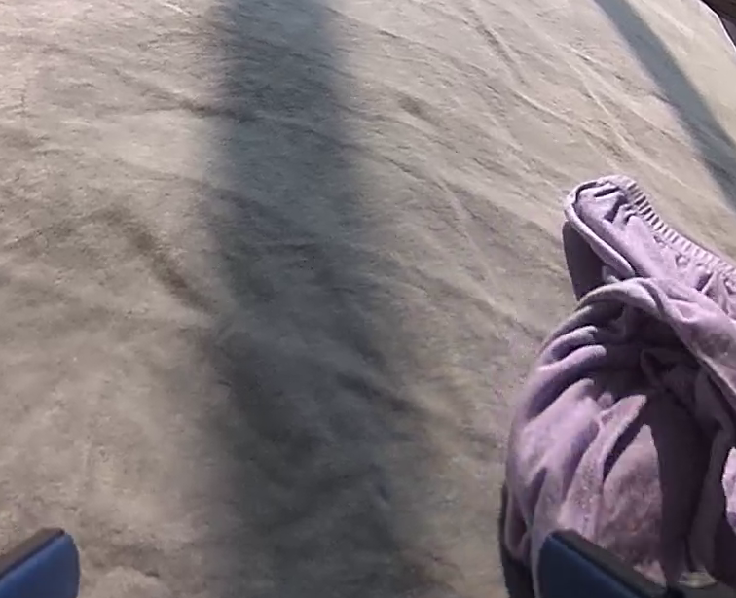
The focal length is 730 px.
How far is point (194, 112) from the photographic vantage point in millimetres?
268

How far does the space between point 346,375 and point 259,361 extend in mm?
27

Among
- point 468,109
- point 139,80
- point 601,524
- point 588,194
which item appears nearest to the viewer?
point 601,524

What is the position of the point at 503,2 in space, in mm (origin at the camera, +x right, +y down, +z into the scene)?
(100, -214, 488)

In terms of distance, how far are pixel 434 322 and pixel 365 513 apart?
0.08 m

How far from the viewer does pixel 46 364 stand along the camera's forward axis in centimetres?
17.7

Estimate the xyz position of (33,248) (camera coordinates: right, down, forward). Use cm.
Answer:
(-9.8, -1.6, 19.8)

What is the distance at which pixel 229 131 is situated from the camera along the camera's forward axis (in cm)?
26.9

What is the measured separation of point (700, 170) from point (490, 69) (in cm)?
16.3

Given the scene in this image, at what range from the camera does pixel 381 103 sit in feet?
1.06

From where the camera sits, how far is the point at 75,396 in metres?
0.17

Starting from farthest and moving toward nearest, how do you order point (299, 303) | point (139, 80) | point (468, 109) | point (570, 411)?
point (468, 109) → point (139, 80) → point (299, 303) → point (570, 411)

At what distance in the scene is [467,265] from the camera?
0.27 m

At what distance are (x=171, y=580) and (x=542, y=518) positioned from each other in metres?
0.10

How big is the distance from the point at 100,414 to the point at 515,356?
5.61 inches

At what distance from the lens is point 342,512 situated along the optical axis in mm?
186

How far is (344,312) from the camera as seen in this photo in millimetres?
231

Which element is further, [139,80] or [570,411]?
[139,80]

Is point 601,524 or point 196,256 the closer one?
point 601,524

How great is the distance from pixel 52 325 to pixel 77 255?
0.03m

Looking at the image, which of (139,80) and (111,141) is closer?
(111,141)

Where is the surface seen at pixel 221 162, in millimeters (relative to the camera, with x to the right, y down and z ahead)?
(-52, -50, 256)

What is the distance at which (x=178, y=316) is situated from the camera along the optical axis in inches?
8.04
